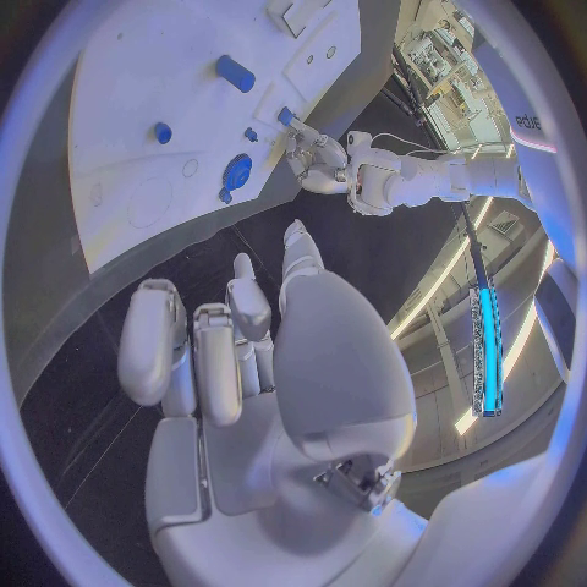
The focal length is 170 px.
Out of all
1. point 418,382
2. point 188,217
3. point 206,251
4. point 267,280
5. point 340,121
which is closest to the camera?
point 188,217

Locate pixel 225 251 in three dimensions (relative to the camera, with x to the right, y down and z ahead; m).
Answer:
(-0.318, -0.172, 0.799)

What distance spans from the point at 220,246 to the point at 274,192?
41.0 cm

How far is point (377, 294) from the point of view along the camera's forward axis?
43.66 inches

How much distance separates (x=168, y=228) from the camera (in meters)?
0.208

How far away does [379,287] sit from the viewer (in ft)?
3.598

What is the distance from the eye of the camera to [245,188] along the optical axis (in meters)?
0.336

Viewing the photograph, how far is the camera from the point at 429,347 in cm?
206.0

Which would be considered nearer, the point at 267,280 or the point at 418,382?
the point at 267,280

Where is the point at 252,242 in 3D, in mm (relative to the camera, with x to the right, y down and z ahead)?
(-196, -225, 886)

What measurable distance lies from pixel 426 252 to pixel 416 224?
215mm

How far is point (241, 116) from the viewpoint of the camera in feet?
0.554

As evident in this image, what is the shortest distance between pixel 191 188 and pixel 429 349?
3.212 m

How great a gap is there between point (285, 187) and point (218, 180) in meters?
0.376

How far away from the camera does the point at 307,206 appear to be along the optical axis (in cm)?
94.8

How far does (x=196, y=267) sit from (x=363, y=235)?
999 millimetres

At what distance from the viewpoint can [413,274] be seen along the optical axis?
3.458 ft

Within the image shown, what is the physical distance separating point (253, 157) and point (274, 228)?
69.7 cm

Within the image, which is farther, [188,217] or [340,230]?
[340,230]

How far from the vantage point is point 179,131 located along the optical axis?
115mm

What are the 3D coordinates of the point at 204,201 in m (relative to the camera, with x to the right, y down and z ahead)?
(-0.143, -0.127, 0.246)

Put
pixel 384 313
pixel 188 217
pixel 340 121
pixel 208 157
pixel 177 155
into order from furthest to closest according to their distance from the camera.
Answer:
pixel 384 313 → pixel 340 121 → pixel 188 217 → pixel 208 157 → pixel 177 155
